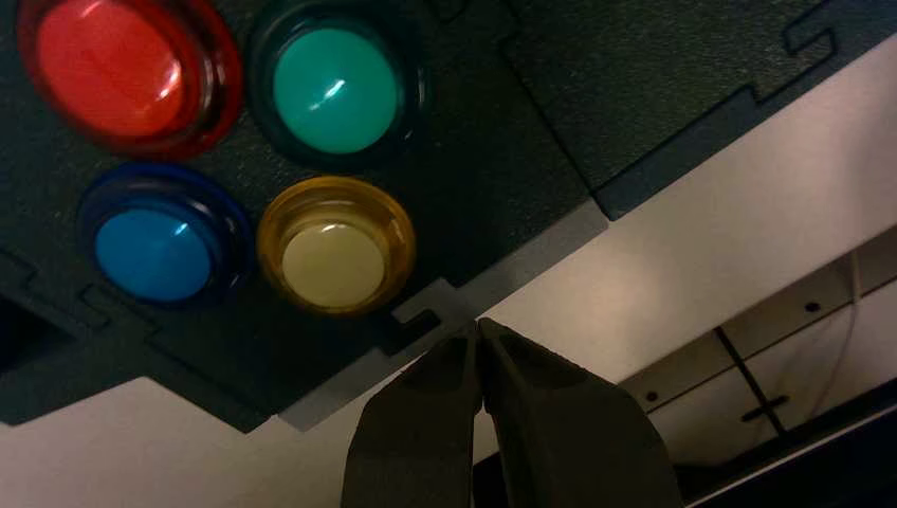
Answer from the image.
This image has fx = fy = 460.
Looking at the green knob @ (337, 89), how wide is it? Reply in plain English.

I'd estimate 2.0 centimeters.

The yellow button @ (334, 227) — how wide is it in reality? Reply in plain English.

Maybe 3.2 centimeters.

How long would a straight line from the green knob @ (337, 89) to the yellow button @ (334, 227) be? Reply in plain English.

Roughly 2.5 centimeters.

